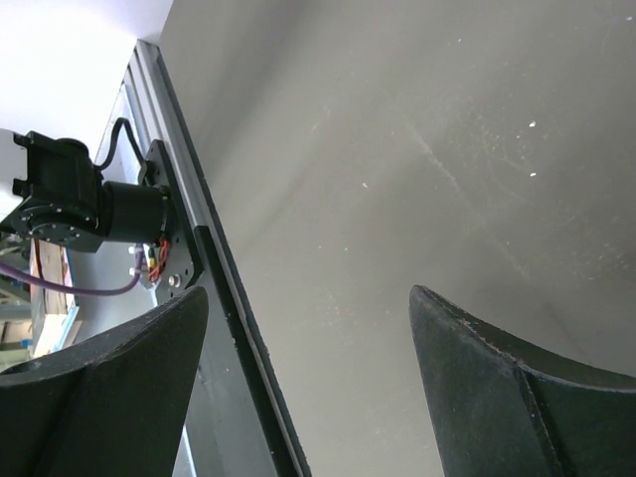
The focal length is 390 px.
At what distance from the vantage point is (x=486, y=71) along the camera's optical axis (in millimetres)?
179

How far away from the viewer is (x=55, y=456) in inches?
2.45

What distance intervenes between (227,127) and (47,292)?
50.1 centimetres

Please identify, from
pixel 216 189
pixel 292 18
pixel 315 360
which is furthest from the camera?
pixel 216 189

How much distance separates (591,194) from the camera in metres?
0.15

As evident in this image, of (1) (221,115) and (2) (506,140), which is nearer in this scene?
(2) (506,140)

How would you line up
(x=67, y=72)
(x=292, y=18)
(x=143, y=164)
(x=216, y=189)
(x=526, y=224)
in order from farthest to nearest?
1. (x=67, y=72)
2. (x=143, y=164)
3. (x=216, y=189)
4. (x=292, y=18)
5. (x=526, y=224)

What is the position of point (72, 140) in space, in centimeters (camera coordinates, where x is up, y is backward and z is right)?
(9.4, -35.9, -22.9)

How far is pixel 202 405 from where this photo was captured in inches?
14.03

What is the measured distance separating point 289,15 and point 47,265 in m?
0.62

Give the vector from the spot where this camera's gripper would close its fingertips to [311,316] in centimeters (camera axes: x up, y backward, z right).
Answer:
(-2.9, -11.0, 0.0)

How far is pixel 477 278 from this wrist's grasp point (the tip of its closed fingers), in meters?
0.08

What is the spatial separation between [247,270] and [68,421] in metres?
0.26

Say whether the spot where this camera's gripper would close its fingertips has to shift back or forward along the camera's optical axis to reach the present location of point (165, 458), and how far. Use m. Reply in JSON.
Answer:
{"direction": "back", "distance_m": 0.043}

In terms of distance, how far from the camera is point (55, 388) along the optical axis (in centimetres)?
6.1

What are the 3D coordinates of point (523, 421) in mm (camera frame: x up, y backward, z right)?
(-33, -70, 37)

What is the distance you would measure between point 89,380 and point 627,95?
0.611 feet

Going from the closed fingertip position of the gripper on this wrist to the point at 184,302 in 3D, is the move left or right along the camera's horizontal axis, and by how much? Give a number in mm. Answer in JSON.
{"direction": "left", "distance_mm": 38}

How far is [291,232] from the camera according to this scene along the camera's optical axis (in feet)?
0.92

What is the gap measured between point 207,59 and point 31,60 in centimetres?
32.3

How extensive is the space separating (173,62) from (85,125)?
27.9 cm

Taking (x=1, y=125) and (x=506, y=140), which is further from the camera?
(x=1, y=125)

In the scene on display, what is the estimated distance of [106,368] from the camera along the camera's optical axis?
0.249 ft

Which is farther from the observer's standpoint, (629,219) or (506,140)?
(506,140)

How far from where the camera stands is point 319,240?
25.7 centimetres

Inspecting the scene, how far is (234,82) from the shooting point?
354mm

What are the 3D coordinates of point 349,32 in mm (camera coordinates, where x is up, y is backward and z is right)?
(134, -247, 20)
